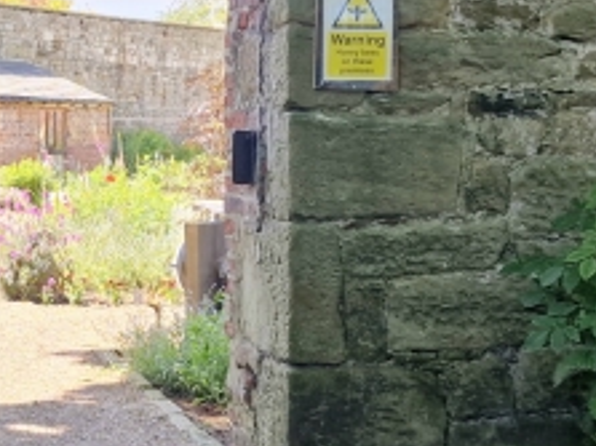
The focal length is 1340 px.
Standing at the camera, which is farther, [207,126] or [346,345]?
[207,126]

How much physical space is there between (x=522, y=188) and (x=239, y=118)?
0.99 m

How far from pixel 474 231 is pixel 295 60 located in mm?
792

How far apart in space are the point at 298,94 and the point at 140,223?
20.0ft

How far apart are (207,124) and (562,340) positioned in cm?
824

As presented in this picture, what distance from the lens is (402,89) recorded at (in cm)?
429

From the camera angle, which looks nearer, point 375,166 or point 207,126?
point 375,166

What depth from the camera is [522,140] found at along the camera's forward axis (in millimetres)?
4402

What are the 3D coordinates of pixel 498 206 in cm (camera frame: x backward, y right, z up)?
(-440, 61, 5)

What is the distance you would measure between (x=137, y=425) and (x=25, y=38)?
21199 millimetres

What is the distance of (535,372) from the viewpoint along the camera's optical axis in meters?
4.48

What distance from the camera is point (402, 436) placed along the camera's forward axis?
4.37m

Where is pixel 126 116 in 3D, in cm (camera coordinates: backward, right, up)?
(-2549, -326, 204)

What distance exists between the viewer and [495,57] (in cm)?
436

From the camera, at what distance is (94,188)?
11770 mm

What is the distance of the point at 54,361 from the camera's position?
7284 mm

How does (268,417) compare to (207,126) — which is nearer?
(268,417)

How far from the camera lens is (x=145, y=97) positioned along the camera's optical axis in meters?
26.1

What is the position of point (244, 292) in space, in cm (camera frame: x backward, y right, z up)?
(-471, -19, -24)

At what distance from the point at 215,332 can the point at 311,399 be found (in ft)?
8.90

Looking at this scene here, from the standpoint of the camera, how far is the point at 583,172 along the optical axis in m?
4.46
